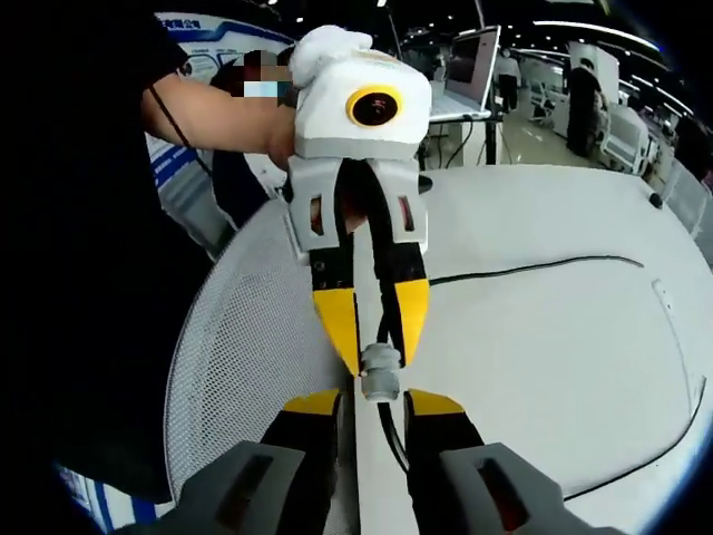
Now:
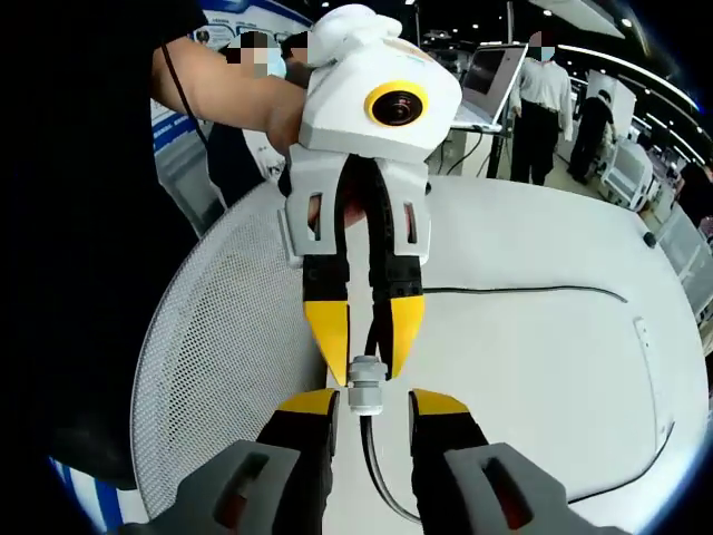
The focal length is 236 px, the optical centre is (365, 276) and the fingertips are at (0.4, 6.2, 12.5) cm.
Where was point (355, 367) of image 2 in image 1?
[367, 355]
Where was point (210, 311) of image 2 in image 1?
[233, 325]
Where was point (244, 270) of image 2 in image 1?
[262, 284]
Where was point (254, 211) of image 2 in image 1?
[264, 227]
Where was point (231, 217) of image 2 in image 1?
[242, 236]
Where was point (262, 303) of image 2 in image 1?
[283, 313]
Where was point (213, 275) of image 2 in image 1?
[233, 292]
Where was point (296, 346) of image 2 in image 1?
[320, 348]
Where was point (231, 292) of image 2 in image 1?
[252, 305]
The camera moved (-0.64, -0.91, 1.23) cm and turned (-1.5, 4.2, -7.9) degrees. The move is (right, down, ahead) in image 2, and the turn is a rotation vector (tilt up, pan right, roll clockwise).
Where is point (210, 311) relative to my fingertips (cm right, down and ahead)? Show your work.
Match in image 1: (233, 325)
Lens distortion: too large to triangulate
Depth by eye ≈ 19.6 cm
Right of the camera ≈ -15.4 cm
Down from the camera ≈ 3.4 cm
Offset = (right, down, depth) − fingertips = (-15.4, 3.4, 19.6) − (0.4, 6.2, 12.5) = (-15.8, -2.8, 7.1) cm
Is that point where the fingertips would close? no
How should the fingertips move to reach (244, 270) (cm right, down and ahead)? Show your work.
Match in image 1: (262, 284)
Lens distortion: small
With the camera's turn undone = (262, 284) rotated by (1.5, -4.2, 7.9) degrees = (241, 262)
Shift in y = 262 − 270 = -8 px, too small to triangulate
Depth by eye ≈ 23.8 cm
Right of the camera ≈ -13.4 cm
Down from the camera ≈ -0.7 cm
Offset = (right, down, depth) − fingertips = (-13.4, -0.7, 23.8) − (0.4, 6.2, 12.5) = (-13.8, -6.9, 11.3) cm
Is that point where the fingertips would close? no
